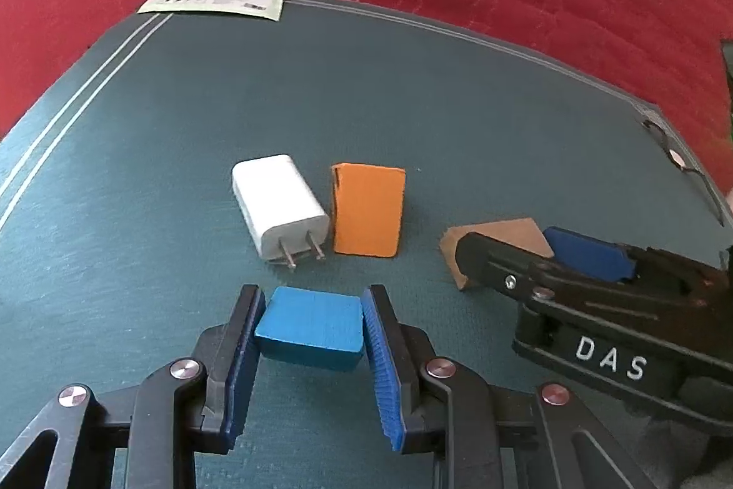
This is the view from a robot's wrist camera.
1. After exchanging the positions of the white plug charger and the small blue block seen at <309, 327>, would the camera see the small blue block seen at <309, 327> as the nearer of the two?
no
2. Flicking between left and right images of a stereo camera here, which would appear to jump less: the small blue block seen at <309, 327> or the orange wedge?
the orange wedge
